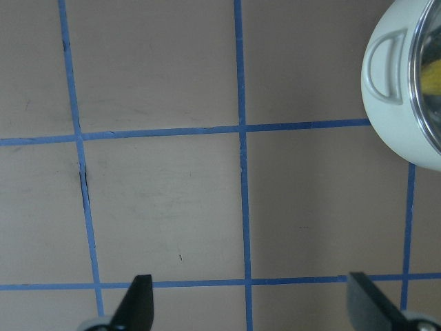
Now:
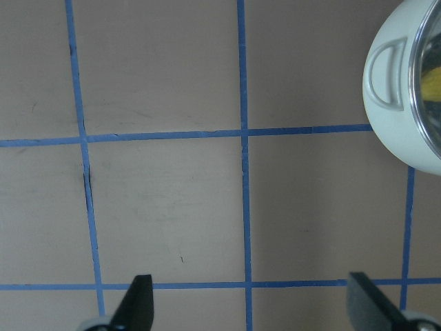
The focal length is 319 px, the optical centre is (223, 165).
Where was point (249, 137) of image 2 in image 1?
[247, 133]
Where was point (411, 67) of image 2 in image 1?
[410, 60]
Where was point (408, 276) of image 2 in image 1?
[409, 272]
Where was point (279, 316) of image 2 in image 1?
[279, 313]
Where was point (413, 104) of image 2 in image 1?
[412, 97]
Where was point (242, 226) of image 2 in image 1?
[241, 223]
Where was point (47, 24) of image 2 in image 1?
[39, 20]
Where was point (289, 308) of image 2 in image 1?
[289, 305]
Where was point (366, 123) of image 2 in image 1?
[365, 117]
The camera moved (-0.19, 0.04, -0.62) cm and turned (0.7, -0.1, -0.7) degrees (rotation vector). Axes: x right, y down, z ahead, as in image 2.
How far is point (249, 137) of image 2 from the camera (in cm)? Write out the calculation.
Same point in image 1: (247, 133)
Lens distortion: small
With the camera's turn undone = (247, 133) rotated by (-0.7, 0.1, 0.7) degrees = (248, 137)
Parallax in x = 248 − 249 = -1 px, too small to triangulate
Estimated depth ≈ 46.4 cm
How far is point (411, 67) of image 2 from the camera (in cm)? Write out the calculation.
Same point in image 1: (410, 60)
Lens distortion: small
With the camera's turn undone = (410, 60) rotated by (-0.7, 0.1, 0.7) degrees = (411, 66)
Parallax in y = 66 − 67 = -1 px, too small to triangulate
Estimated depth ≈ 31.4 cm
